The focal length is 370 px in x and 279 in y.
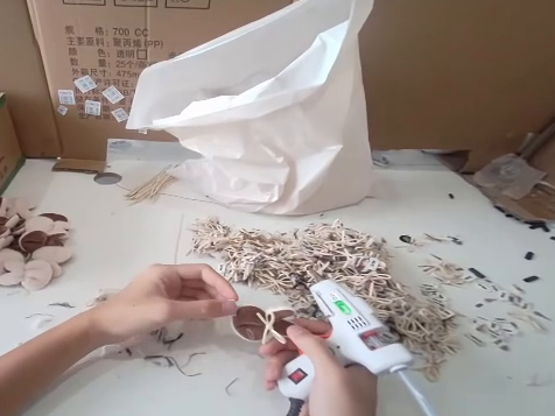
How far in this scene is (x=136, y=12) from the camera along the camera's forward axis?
496 millimetres

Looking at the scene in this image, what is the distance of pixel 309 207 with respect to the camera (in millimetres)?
646

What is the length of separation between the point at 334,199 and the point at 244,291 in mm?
279

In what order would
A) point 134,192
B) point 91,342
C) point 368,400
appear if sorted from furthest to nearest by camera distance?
1. point 134,192
2. point 368,400
3. point 91,342

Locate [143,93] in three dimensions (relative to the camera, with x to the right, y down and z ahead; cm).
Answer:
(-19.0, -22.1, 51.1)

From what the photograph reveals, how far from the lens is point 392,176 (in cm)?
84.1

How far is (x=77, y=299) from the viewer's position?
1.258ft

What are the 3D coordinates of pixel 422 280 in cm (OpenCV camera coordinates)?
(18.2, 13.0, 57.0)

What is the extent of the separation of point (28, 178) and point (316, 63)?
50.8 centimetres

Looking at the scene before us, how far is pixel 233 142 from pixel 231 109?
4.11 inches

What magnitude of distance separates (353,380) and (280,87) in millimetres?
362

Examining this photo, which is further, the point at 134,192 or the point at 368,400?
the point at 134,192

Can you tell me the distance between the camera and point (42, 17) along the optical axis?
1.548ft

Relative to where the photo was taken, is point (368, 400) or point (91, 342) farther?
point (368, 400)

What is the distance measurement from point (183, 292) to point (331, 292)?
148 millimetres

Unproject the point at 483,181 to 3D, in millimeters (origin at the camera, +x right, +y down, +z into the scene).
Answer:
(371, -64, 867)

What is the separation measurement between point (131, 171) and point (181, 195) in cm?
12.6

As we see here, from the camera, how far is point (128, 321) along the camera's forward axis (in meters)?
0.302

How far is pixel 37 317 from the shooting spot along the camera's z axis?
34.8 cm

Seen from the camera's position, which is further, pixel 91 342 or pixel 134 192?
pixel 134 192

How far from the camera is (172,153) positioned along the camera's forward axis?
742 millimetres

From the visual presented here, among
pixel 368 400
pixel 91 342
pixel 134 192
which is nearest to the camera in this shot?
pixel 91 342

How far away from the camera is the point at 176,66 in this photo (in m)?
0.494
